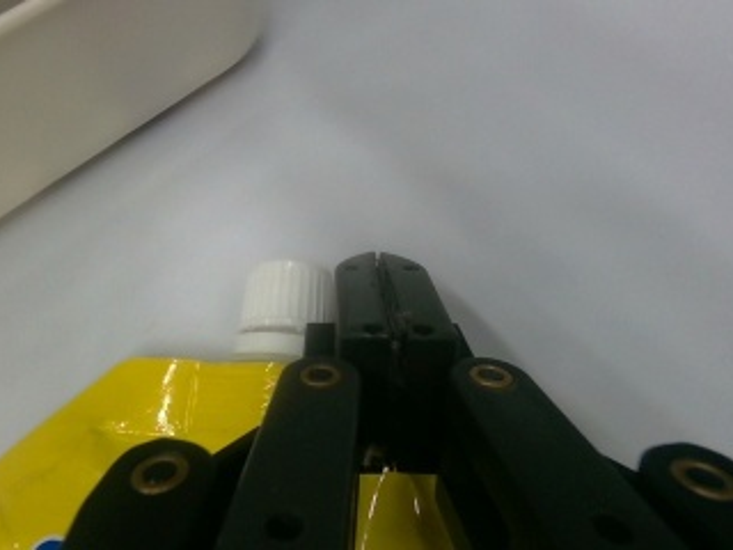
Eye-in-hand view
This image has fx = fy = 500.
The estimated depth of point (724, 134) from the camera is 14 cm.
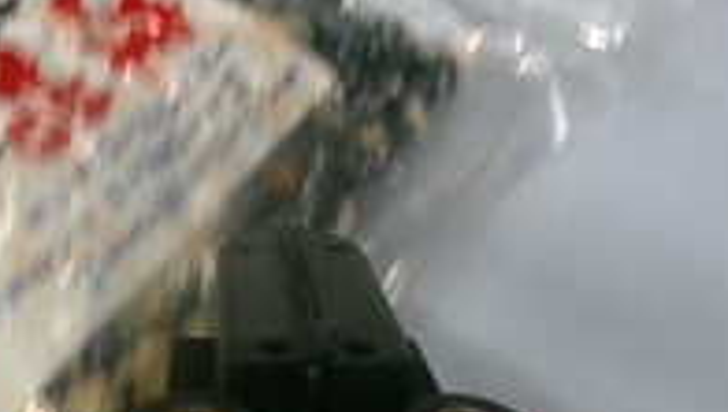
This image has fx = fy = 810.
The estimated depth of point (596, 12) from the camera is 20 cm.
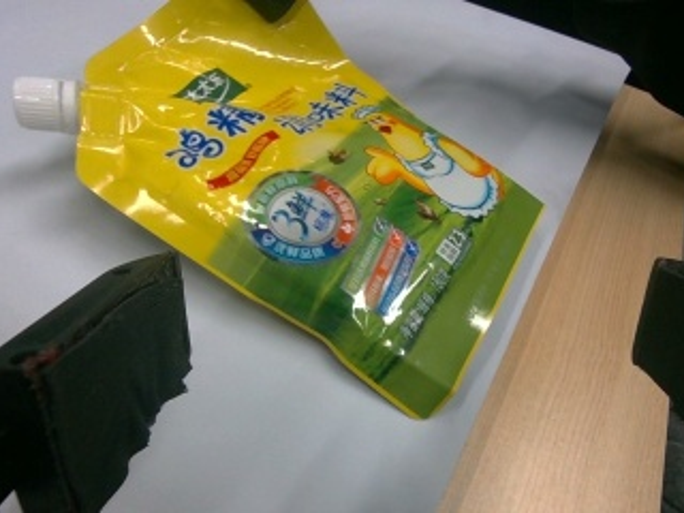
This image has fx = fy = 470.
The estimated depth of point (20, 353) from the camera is 6 cm.
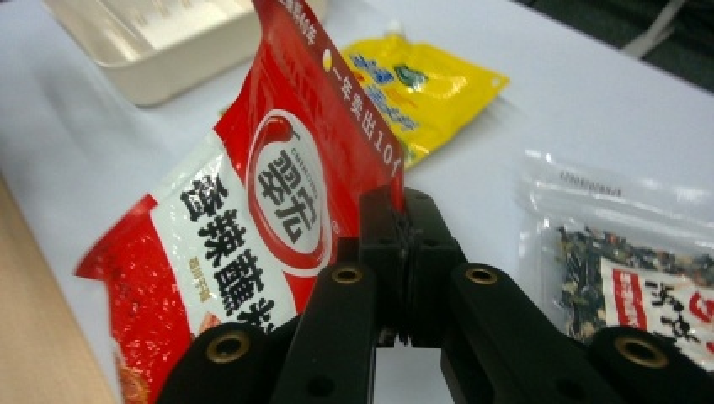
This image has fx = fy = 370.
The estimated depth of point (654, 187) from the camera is 27 cm.
